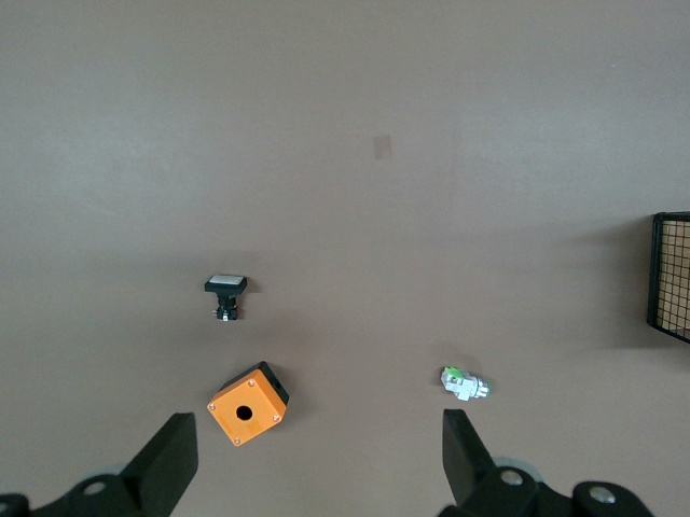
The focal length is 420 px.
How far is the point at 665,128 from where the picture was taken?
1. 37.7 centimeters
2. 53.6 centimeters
2
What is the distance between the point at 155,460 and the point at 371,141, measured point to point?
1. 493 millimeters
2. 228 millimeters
1
